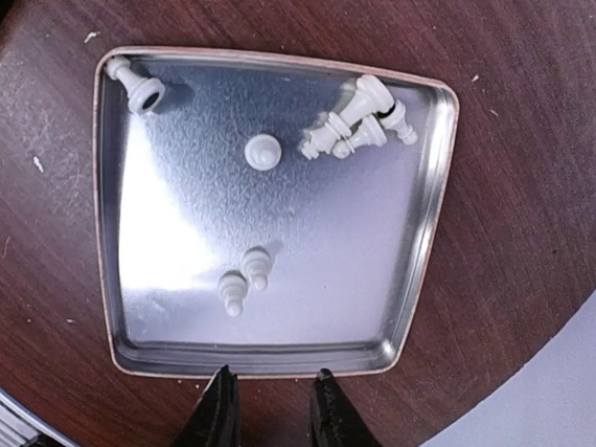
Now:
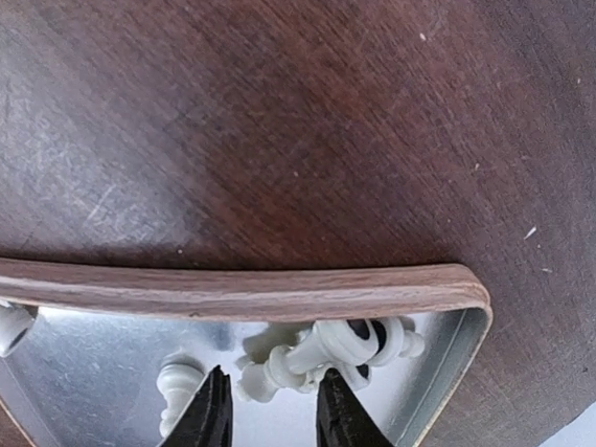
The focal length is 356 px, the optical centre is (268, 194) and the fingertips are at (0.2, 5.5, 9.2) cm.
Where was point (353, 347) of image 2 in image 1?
[386, 95]
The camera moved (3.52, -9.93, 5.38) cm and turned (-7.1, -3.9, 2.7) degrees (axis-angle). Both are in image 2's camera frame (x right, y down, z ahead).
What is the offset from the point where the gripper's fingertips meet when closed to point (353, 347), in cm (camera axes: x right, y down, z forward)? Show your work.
In image 1: (386, 95)
Lens distortion: large, but it mostly cancels out here
With the camera's turn undone = (386, 95) rotated by (7.1, 3.9, -2.7) degrees = (413, 36)
Disparity in y = 36 - 347 = -311 px
Pixels from centre = 36 - 194 = -158 px
Depth = (focal length * move down - pixels from centre * move ahead) / disparity = (356 * (-9.93) - (-158) * 5.38) / (-311) = (-3535.08 - (-850.04)) / (-311) = -2685.04 / (-311) = 8.6 cm
Right of the camera ~ 2.3 cm
Down from the camera ~ 4.0 cm
Offset = (right, down, depth) - fingertips = (2.3, 4.0, 8.6) - (0.2, 5.5, 9.2) = (2.1, -1.5, -0.6) cm
If I closed now, would that point be between the fingertips? maybe
